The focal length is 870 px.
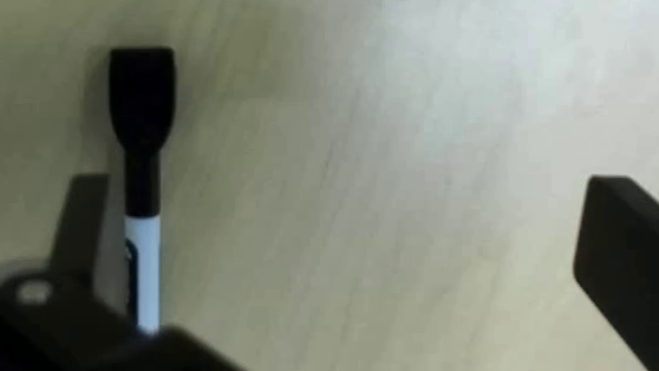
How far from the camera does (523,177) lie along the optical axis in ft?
0.903

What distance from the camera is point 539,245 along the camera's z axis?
0.283m

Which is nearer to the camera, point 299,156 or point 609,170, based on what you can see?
point 299,156

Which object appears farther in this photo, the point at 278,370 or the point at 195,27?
the point at 278,370

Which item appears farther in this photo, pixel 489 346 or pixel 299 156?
pixel 489 346

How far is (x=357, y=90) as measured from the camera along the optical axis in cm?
25.4

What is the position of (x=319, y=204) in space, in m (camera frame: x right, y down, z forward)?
(-0.004, 0.006, 0.262)

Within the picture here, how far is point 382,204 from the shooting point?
26.7 cm

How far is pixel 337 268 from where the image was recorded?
10.61 inches

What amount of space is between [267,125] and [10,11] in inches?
3.14

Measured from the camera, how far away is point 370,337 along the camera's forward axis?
27.9 cm

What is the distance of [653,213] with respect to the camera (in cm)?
15.1

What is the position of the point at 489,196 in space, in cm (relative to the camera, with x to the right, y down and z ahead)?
(4.7, 0.3, 27.4)

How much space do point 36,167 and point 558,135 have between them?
6.09 inches

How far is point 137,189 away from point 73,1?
5.6cm

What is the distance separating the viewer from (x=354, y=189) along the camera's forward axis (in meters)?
0.263

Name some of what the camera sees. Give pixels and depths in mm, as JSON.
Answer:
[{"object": "marker", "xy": [143, 262], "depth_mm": 247}]

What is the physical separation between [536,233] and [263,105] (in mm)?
95
